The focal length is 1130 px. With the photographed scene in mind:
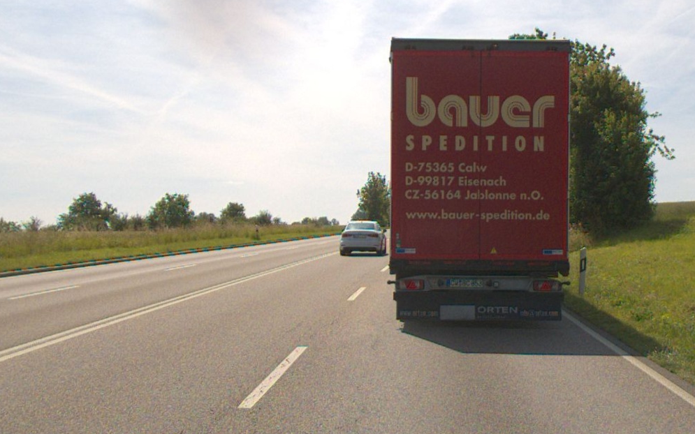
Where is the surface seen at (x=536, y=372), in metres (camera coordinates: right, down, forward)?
(1.89, 1.48, 11.17)

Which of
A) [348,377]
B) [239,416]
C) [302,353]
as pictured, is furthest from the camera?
[302,353]

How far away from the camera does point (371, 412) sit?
898cm

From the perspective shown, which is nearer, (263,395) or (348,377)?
(263,395)

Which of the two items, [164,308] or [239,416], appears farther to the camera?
[164,308]

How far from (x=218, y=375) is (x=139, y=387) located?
0.86 m

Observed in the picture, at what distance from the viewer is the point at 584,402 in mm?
9457

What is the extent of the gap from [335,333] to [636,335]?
4.04 m

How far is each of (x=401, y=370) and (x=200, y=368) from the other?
2033 mm

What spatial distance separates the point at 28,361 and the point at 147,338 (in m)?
2.46

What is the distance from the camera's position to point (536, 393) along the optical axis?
32.3 ft

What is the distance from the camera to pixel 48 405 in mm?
9347

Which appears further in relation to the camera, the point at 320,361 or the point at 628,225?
the point at 628,225

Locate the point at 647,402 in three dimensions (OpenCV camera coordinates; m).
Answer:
(2.53, 1.50, 9.39)

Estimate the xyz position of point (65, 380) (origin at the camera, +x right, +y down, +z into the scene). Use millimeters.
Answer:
(-2671, 1481, 10907)

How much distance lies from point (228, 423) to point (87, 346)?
17.9 ft

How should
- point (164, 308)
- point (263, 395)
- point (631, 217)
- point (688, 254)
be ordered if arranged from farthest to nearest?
point (631, 217) > point (688, 254) > point (164, 308) > point (263, 395)

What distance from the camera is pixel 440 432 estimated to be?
318 inches

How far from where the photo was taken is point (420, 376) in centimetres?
1090

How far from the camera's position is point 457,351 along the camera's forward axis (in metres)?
13.0

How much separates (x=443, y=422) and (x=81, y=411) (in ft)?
9.56

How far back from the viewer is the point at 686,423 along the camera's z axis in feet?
27.5

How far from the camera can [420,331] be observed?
1542 centimetres
